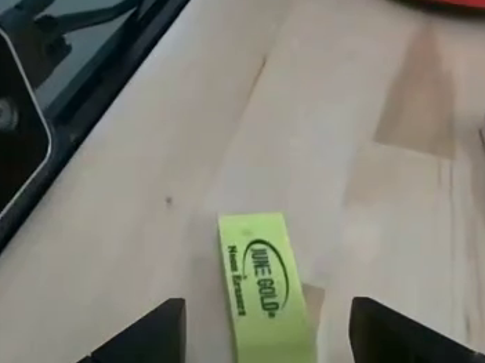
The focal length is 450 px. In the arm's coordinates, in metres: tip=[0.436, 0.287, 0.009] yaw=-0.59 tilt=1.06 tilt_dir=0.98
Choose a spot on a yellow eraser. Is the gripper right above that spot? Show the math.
Yellow eraser: at (264, 297)
Spot straight below the gripper: (272, 330)
Error right in the image ≈ -0.002 m
Error up in the image ≈ 0.010 m
Image right, in the arm's axes = (cos(yaw), sin(yaw)) = (cos(-0.59), sin(-0.59)) = (0.831, -0.556)
Image up, in the arm's axes = (-sin(yaw), cos(yaw)) = (0.556, 0.831)
Move = error right × image right + error up × image up = -0.002 × (0.831, -0.556) + 0.010 × (0.556, 0.831) = (0.004, 0.009) m
Goal = tip + move = (0.436, 0.287) + (0.004, 0.009) = (0.440, 0.296) m
Length of the move = √(0.004² + 0.009²) = 0.010 m
Lined up (within 0.02 m)? 0.010 < 0.02, so yes
